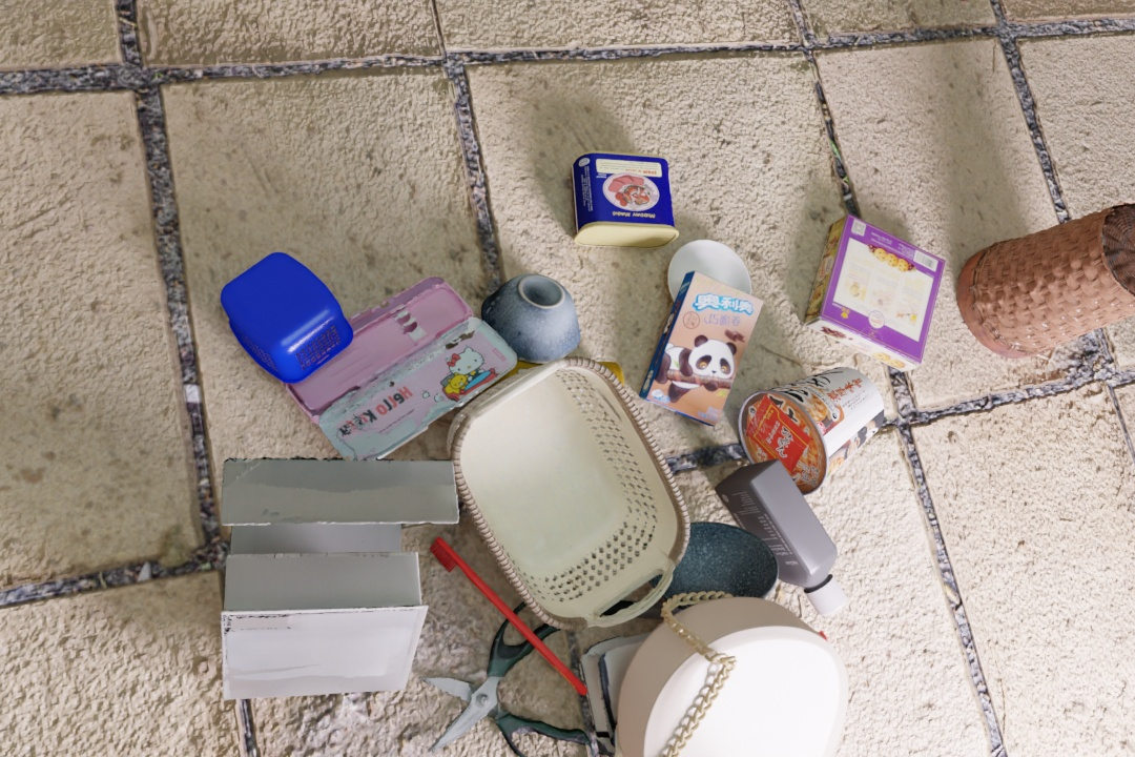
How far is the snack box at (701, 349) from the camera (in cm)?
106.3
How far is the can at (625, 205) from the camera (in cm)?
108.5
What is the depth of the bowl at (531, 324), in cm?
100.9
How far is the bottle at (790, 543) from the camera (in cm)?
103.7
